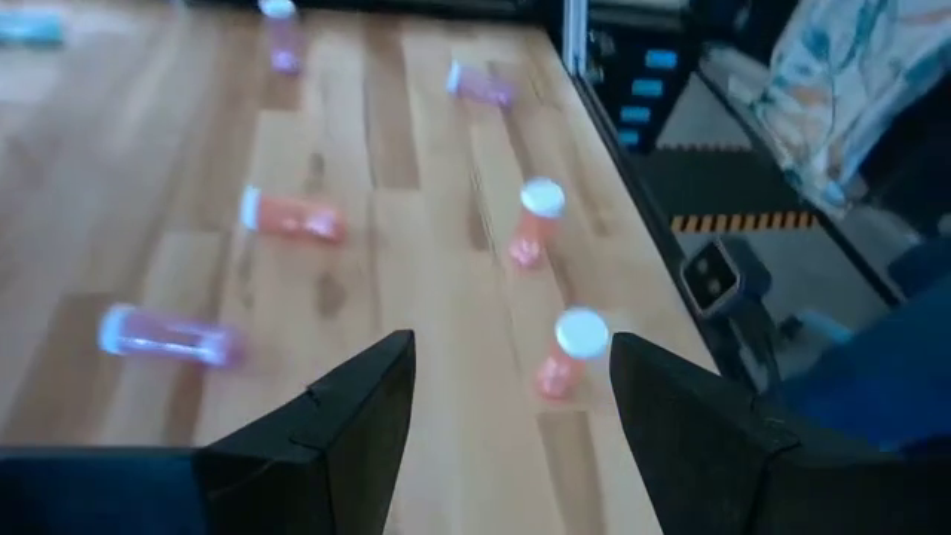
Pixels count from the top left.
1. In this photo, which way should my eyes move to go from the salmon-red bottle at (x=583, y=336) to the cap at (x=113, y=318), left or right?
Left.
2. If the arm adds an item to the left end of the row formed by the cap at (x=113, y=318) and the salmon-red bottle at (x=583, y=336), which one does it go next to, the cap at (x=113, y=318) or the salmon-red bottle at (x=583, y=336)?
The cap.
